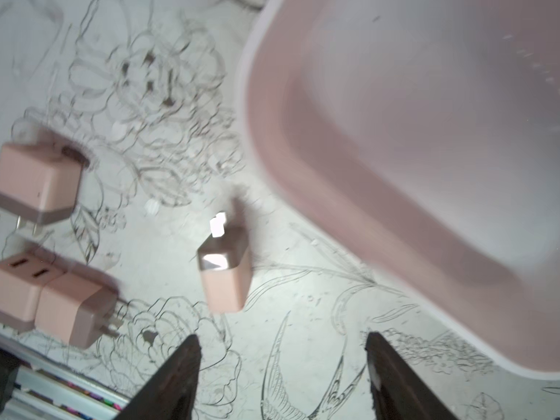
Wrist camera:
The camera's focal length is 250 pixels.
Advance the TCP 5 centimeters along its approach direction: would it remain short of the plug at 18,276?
yes
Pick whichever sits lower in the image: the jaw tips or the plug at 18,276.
the jaw tips
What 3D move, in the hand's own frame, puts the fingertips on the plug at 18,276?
20.6 centimeters left / 4.0 centimeters down / 8.3 centimeters forward
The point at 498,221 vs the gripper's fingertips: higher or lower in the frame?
higher
